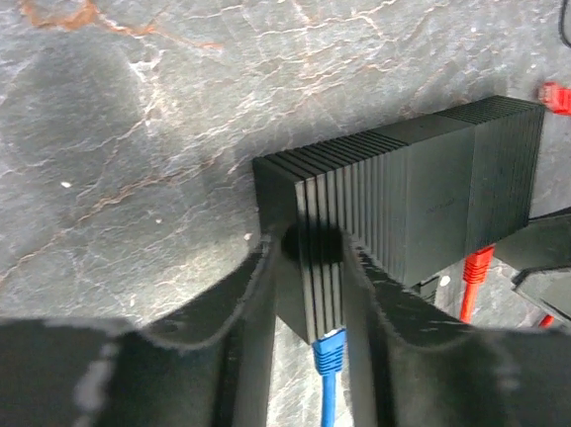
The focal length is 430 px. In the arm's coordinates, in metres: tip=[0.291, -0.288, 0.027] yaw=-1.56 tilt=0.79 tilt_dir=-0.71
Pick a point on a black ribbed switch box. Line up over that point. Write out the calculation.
Black ribbed switch box: at (421, 182)
Where the gripper would land: (309, 244)
Offset right in the image ~ 0.049 m
Offset up in the image ~ 0.015 m
Image right, in the arm's axes = (cos(yaw), sin(yaw)) = (cos(-1.56), sin(-1.56)) = (0.011, -1.000)
Image up, in the arm's axes = (-sin(yaw), cos(yaw)) = (1.000, 0.011)
Move = offset right * image right + offset up * image up = 0.049 * (0.011, -1.000) + 0.015 * (1.000, 0.011) = (0.016, -0.049) m
New position = tip + move = (0.291, -0.288) + (0.016, -0.049) = (0.307, -0.337) m
Length of the move = sqrt(0.016**2 + (-0.049)**2) = 0.052 m
Lined up before the move (within 0.02 m)? 0.052 >= 0.02, so no
